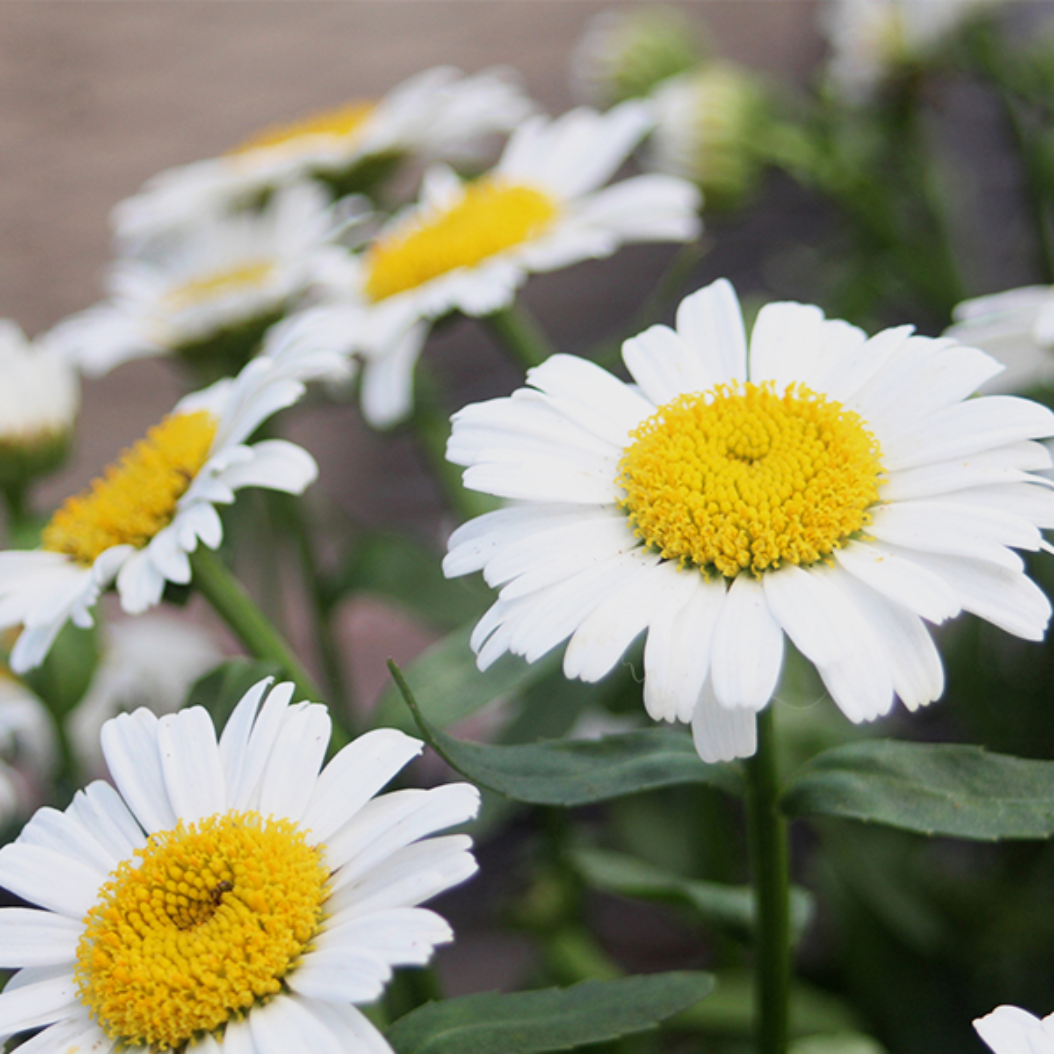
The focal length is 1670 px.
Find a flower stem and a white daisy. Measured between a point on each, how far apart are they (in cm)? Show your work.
Flower stem: at (248, 619), depth ≈ 18.6 cm
White daisy: at (334, 148), depth ≈ 26.2 cm
Difference in the image plane ≈ 7.0 cm
Depth difference = 26.2 − 18.6 = 7.6 cm
Straight-line distance = √(difference in the image plane² + depth difference²) = √(7.0² + 7.6²) = 10.3 cm
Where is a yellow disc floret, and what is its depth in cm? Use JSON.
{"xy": [749, 478], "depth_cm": 16.2}
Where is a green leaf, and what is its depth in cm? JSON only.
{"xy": [575, 765], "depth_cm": 16.5}
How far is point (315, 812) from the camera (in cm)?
15.6
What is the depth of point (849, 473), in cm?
16.0
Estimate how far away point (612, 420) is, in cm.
17.1
